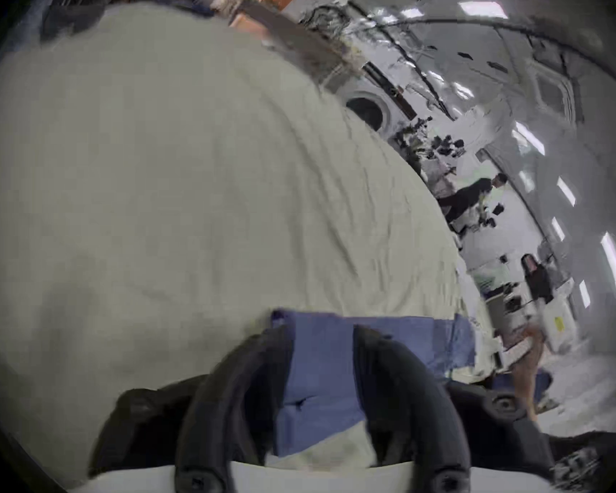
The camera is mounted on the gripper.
whether the surface at (353, 205) is farther from the viewer than the surface at (391, 109)
(a) Yes (b) No
Answer: b
Which of the two, the surface at (464, 152) or the surface at (378, 119), is further from the camera?
(a) the surface at (464, 152) (b) the surface at (378, 119)
Answer: a
Quick one: how much further out is the surface at (327, 241) than the surface at (163, 265)?
(a) 13.6 cm (b) 28.5 cm
Answer: a
Please give distance of the surface at (353, 205) from the surface at (320, 264).
(a) 32.4 cm (b) 15.6 cm (c) 140.2 cm (d) 67.4 cm
Answer: b
